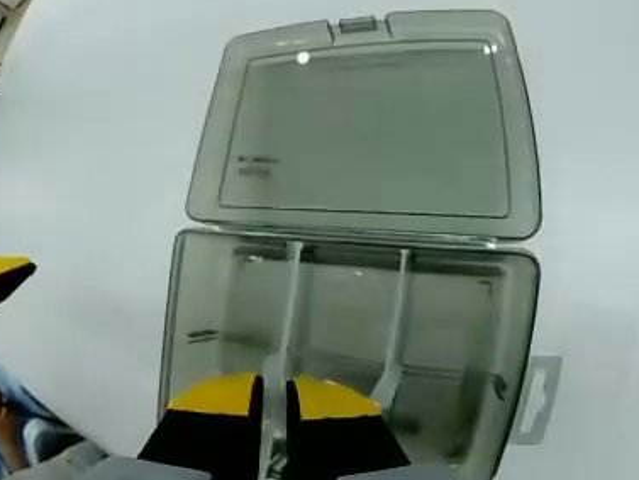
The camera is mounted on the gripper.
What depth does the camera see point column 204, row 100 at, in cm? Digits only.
22.7

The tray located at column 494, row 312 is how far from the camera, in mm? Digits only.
155

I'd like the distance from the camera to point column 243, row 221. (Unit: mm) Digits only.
167

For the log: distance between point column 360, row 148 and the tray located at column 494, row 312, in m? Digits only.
0.101

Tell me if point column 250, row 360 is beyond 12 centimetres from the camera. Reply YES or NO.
YES

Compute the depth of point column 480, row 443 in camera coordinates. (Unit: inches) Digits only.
5.6

